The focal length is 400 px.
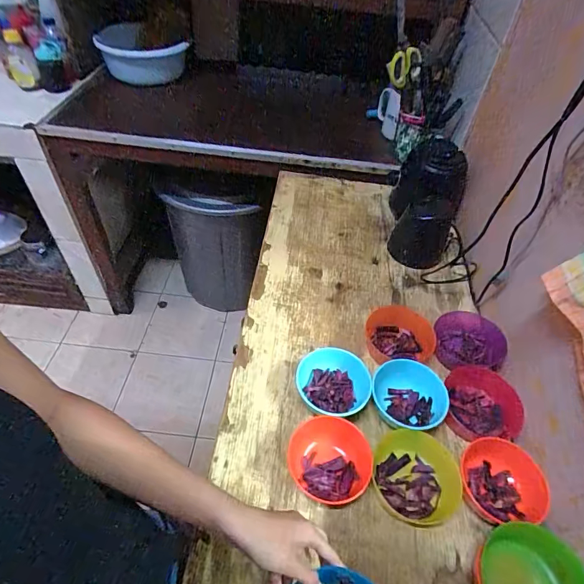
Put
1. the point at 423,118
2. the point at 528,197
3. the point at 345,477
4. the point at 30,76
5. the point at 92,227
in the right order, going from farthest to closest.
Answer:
the point at 92,227, the point at 30,76, the point at 423,118, the point at 528,197, the point at 345,477

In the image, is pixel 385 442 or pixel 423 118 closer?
pixel 385 442

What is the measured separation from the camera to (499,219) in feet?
2.315

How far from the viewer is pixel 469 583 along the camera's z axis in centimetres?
48.4

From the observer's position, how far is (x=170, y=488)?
0.370 m

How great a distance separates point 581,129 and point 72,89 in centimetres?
119.4

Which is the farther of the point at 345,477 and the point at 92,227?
the point at 92,227

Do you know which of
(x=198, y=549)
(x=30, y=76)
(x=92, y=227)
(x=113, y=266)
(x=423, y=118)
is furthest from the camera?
(x=113, y=266)

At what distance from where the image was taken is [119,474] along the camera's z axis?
0.369 metres

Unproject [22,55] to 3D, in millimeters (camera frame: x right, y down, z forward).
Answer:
(-697, -613, 1033)

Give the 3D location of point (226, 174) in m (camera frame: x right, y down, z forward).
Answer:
(-0.175, -0.314, 1.062)

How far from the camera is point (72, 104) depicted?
1.115 m

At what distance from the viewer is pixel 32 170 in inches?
42.78

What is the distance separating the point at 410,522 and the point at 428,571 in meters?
0.055

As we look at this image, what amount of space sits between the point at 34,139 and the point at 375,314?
0.958 metres

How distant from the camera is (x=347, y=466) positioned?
545 mm

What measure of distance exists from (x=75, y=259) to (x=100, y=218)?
0.692 feet

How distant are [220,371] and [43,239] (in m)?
0.728

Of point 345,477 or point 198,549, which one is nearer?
point 198,549

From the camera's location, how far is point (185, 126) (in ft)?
3.802

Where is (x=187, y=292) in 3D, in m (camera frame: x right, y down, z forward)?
(-0.417, 0.004, 1.586)

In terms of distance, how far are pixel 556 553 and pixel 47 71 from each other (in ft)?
4.721

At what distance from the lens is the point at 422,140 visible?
3.062 ft
